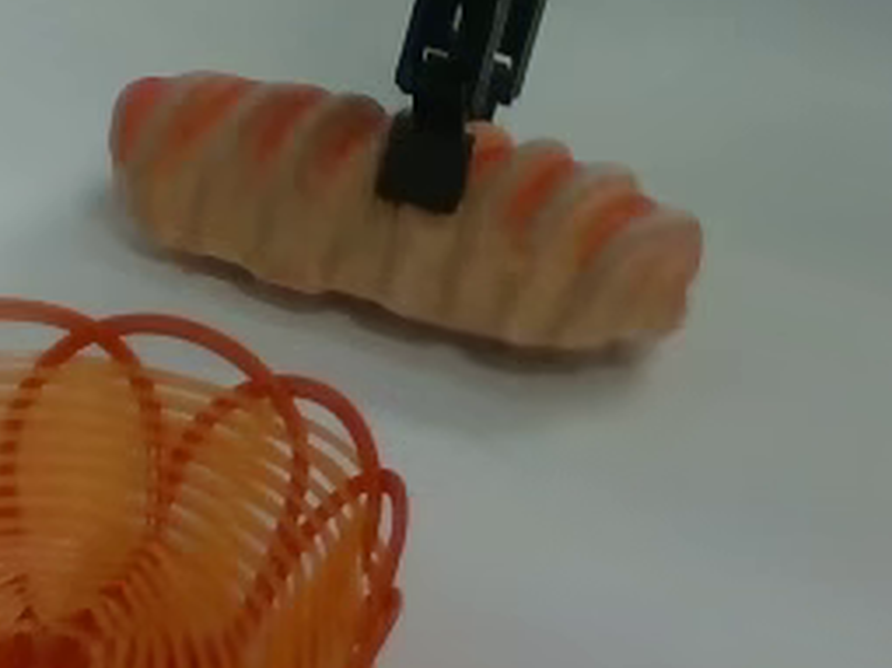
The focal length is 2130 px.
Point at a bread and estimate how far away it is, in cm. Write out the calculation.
Position in the image: (250, 176)
Endpoints: (112, 139), (686, 282)
Apparent size = √((686 - 112)² + (282 - 139)²) = 592 px
Actual size ≈ 13.6 cm
Depth = focal length · actual size / apparent size = 2130 · 13.6 / 592 = 48.9 cm
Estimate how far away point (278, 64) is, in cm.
60.7
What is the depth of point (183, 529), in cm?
37.3
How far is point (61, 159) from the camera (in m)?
0.543
